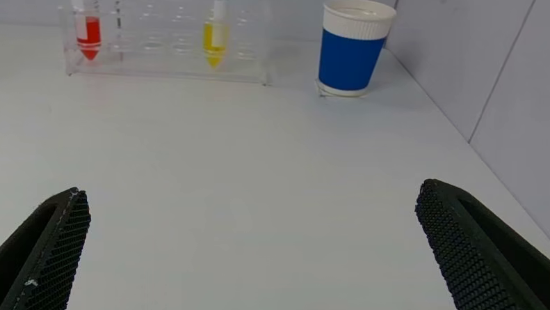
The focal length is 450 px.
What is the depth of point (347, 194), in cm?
37.0
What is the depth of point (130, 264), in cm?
29.3
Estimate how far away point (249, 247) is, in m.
0.313
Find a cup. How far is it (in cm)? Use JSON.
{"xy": [358, 18], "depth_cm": 45.8}
